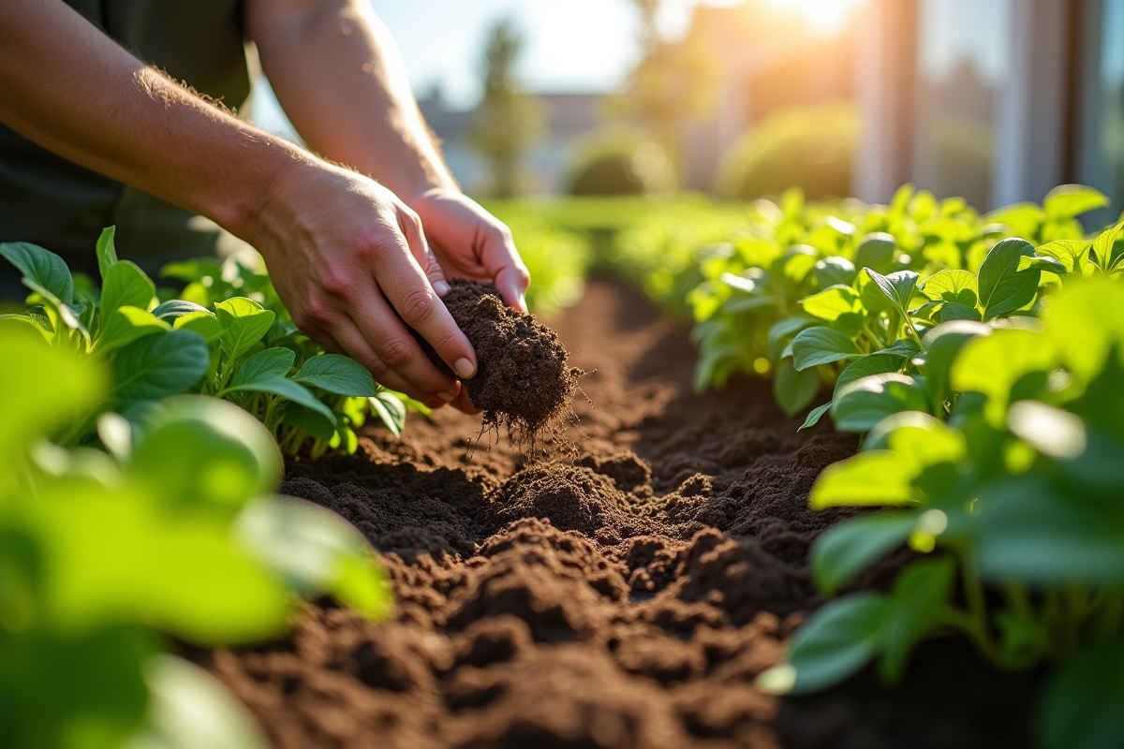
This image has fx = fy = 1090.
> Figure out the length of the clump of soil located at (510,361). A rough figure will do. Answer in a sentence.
The true length of the clump of soil located at (510,361), not its pixel size, is 0.10m.
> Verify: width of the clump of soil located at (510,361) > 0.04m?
Yes.
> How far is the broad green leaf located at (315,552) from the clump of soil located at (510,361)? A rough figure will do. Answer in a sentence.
A string stretched from the broad green leaf located at (315,552) to the clump of soil located at (510,361) would measure 0.29m.
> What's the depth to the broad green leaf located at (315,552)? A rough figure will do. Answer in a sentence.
The broad green leaf located at (315,552) sits 0.35m from the camera.
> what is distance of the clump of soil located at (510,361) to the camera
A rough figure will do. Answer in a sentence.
The clump of soil located at (510,361) appears at a camera distance of 0.63m.
